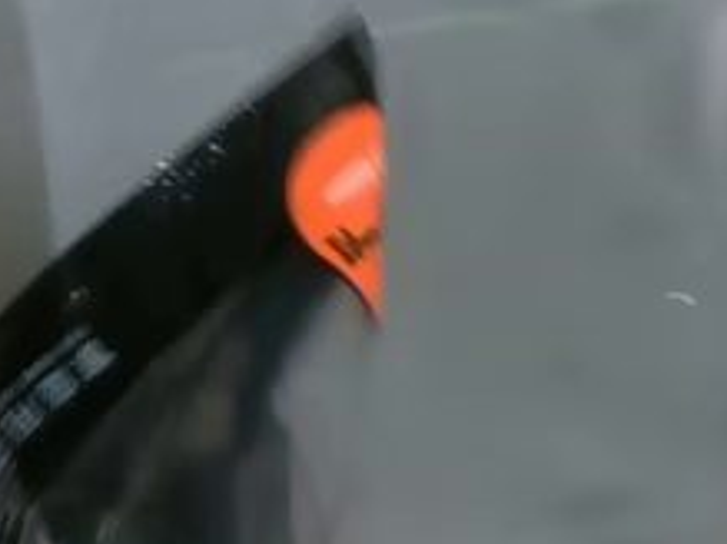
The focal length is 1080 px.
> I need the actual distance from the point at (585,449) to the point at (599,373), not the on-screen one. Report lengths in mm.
About 12 mm apart.
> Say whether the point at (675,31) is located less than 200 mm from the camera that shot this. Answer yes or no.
yes
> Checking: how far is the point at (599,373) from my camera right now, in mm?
About 165 mm.
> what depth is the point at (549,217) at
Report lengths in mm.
159 mm from the camera.
